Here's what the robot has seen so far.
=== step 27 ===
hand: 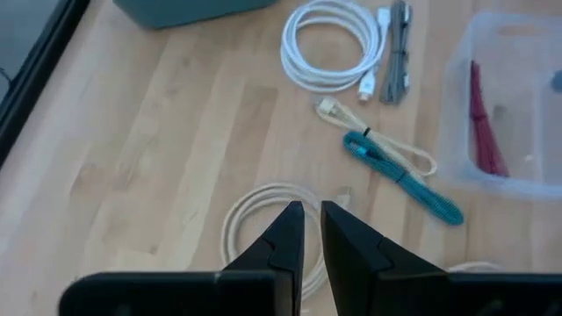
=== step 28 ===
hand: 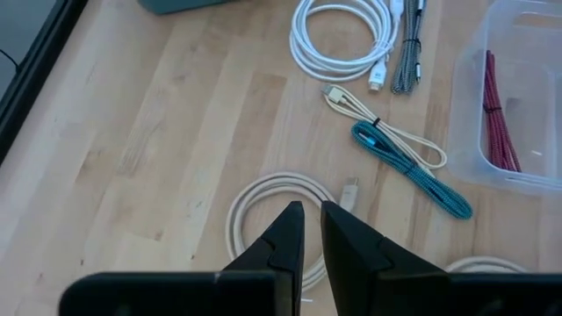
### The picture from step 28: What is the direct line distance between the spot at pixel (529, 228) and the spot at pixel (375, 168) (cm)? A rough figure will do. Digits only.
18

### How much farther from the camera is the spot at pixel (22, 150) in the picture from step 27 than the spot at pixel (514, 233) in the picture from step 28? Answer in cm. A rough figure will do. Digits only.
8

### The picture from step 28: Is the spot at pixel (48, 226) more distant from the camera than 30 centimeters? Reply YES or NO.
YES

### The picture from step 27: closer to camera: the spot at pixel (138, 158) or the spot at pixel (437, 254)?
spot at pixel (437, 254)

